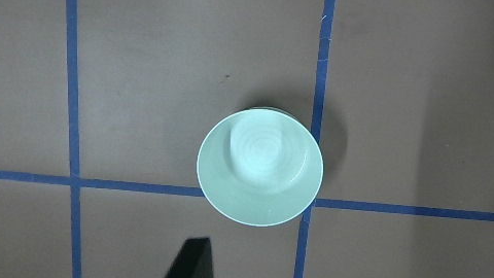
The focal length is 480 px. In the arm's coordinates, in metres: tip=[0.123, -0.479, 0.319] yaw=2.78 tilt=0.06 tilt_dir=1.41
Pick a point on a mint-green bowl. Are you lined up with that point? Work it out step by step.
Mint-green bowl: at (258, 166)
Going straight down, the gripper lands at: (327, 77)
Offset right in the image: about -0.073 m
Offset up in the image: about -0.094 m
Image right, in the arm's axes = (cos(yaw), sin(yaw)) = (cos(2.78), sin(2.78)) = (-0.935, 0.354)
Image up, in the arm's axes = (-sin(yaw), cos(yaw)) = (-0.354, -0.935)
Move = offset right * image right + offset up * image up = -0.073 * (-0.935, 0.354) + (-0.094) * (-0.354, -0.935) = (0.102, 0.062) m
New position = tip + move = (0.123, -0.479) + (0.102, 0.062) = (0.225, -0.417) m
Distance to move = sqrt(0.102^2 + 0.062^2) = 0.119 m
Lined up (within 0.02 m)? 0.119 >= 0.02, so no
